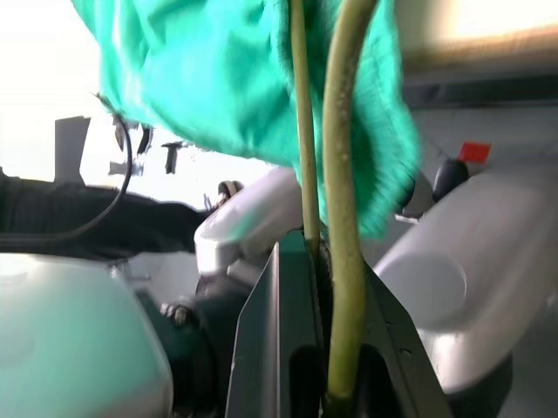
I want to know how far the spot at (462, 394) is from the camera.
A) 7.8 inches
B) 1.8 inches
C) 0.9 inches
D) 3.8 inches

A

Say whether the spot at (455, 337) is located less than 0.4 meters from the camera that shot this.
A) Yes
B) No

A

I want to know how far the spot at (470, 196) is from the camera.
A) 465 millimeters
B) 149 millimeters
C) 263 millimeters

C

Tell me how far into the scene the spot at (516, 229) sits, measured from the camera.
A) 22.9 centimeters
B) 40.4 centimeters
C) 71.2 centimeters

A

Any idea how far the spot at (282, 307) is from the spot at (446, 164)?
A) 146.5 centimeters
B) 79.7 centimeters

B

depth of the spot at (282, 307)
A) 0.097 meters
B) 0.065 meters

B

